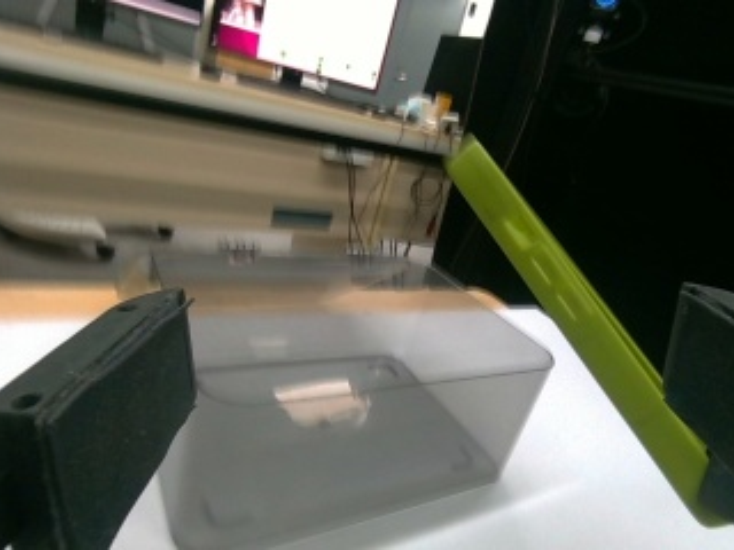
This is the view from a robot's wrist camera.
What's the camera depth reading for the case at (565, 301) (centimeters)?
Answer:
15.3
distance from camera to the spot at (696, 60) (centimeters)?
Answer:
117.4
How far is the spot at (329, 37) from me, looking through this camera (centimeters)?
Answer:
173.6
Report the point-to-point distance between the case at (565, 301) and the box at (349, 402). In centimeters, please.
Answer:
12.2
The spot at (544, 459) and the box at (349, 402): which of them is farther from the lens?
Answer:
spot at (544, 459)
